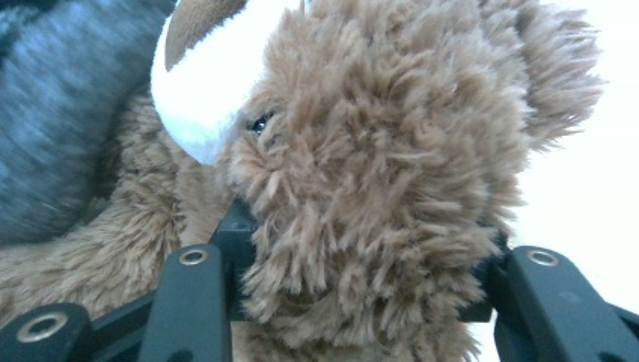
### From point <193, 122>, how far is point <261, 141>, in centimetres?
2.3 centimetres

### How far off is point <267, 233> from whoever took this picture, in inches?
2.7 inches

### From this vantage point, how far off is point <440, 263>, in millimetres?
66 millimetres

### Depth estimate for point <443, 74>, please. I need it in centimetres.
6.7 centimetres

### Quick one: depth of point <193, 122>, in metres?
0.082 metres

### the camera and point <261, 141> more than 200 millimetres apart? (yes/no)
no

